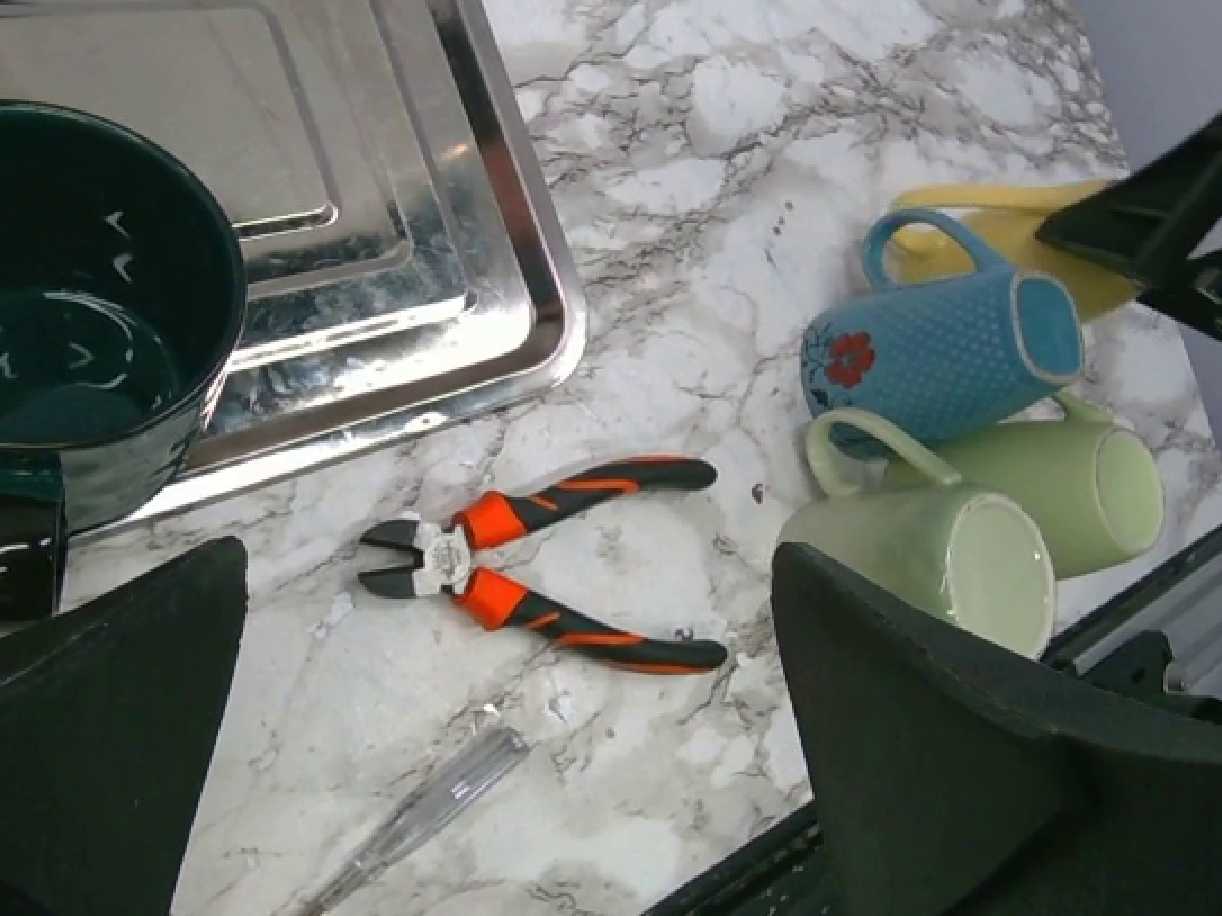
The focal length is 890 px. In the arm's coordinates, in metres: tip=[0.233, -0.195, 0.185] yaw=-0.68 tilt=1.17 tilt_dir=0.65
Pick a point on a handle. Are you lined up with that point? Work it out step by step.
Handle: pixel (498, 518)
Where the gripper would land, going straight down: (271, 610)
Error right in the picture ≈ 0.075 m
Error up in the picture ≈ 0.034 m
Picture right, in the arm's axes = (cos(yaw), sin(yaw)) = (cos(-0.68), sin(-0.68)) = (0.778, -0.629)
Picture up, in the arm's axes = (-sin(yaw), cos(yaw)) = (0.629, 0.778)
Move = error right * picture right + error up * picture up = 0.075 * (0.778, -0.629) + 0.034 * (0.629, 0.778) = (0.080, -0.021) m
Target = tip + move = (0.233, -0.195) + (0.080, -0.021) = (0.313, -0.216) m
Distance to move = sqrt(0.080^2 + (-0.021)^2) = 0.083 m
Lined up (within 0.02 m)? 0.083 >= 0.02, so no
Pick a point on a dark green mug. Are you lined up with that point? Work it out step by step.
Dark green mug: pixel (32, 275)
Where the gripper would land, going straight down: (271, 610)
Error right in the picture ≈ -0.082 m
Error up in the picture ≈ 0.095 m
Picture right, in the arm's axes = (cos(yaw), sin(yaw)) = (cos(-0.68), sin(-0.68)) = (0.778, -0.629)
Picture up, in the arm's axes = (-sin(yaw), cos(yaw)) = (0.629, 0.778)
Move = error right * picture right + error up * picture up = -0.082 * (0.778, -0.629) + 0.095 * (0.629, 0.778) = (-0.004, 0.125) m
Target = tip + move = (0.233, -0.195) + (-0.004, 0.125) = (0.229, -0.070) m
Distance to move = sqrt((-0.004)^2 + 0.125^2) = 0.125 m
Lined up (within 0.02 m)? 0.125 >= 0.02, so no
